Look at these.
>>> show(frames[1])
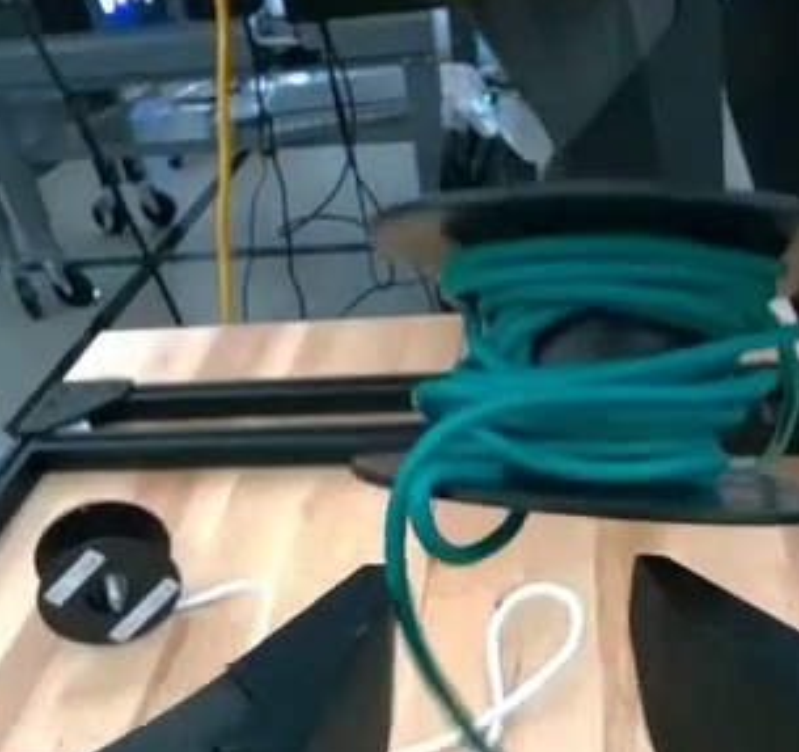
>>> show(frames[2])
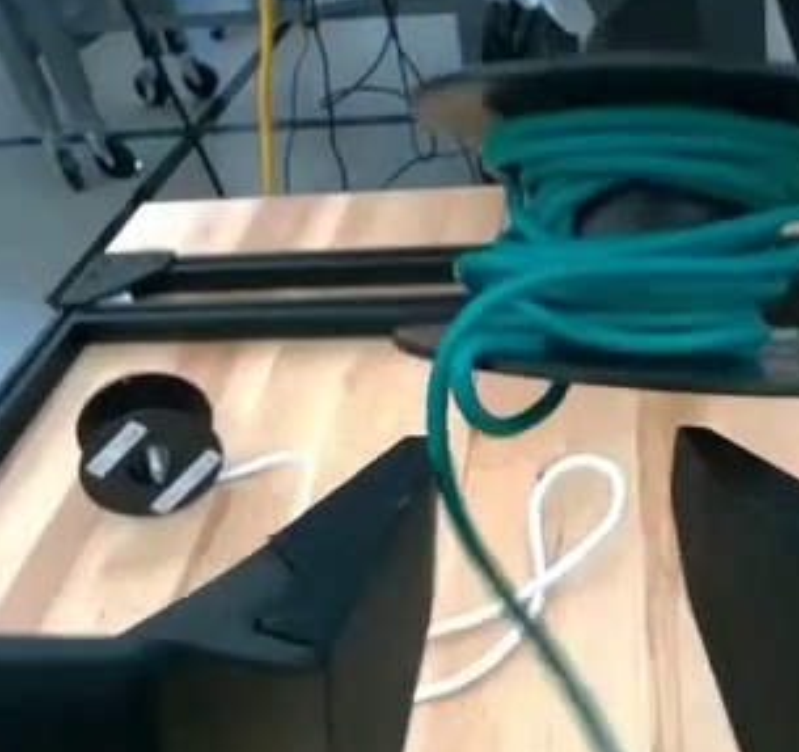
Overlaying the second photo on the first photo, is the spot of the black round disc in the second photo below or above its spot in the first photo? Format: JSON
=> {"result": "above"}
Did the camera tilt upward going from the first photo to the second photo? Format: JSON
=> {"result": "no"}
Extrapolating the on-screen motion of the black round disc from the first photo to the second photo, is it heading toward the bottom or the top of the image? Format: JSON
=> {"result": "the top"}
